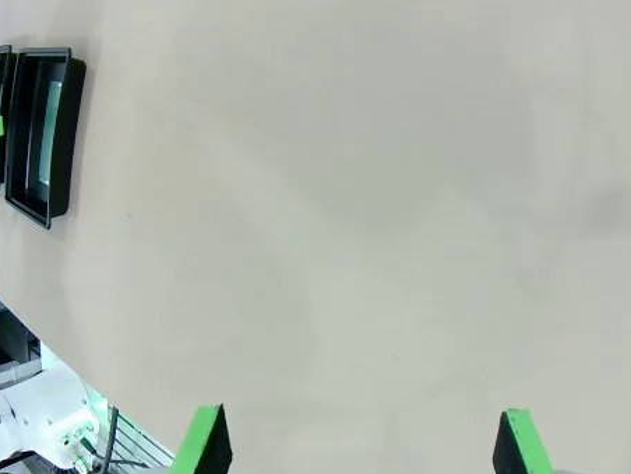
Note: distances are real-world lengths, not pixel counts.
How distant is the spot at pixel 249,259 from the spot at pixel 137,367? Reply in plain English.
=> 19.6 centimeters or so.
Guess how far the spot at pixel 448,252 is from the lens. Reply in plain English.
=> 28.5 centimeters, roughly.
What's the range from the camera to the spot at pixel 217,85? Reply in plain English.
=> Roughly 37.0 centimeters from the viewpoint.
